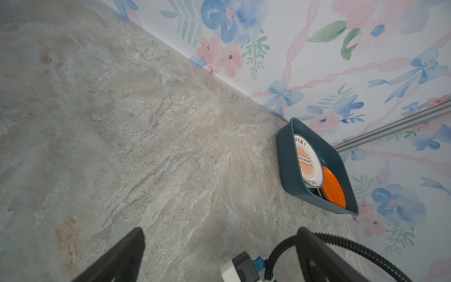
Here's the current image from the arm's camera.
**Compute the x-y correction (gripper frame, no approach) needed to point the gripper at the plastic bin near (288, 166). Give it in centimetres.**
Right: 18.7 centimeters, down: 16.7 centimeters

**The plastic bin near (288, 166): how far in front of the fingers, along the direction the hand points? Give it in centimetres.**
30.9 centimeters

